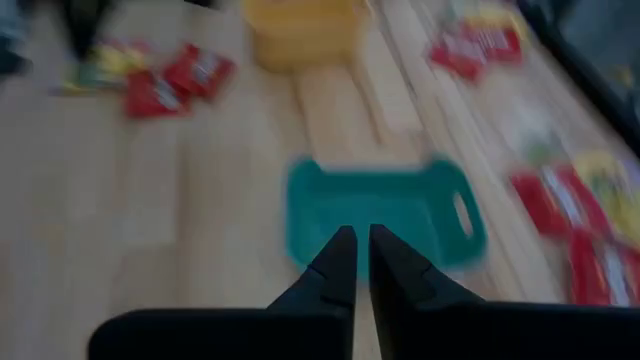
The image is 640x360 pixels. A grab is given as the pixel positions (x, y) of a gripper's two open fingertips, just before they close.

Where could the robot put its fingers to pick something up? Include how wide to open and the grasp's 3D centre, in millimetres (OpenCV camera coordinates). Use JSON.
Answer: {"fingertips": [[372, 165], [386, 216]], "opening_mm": 58, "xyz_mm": [56, 8, 321]}

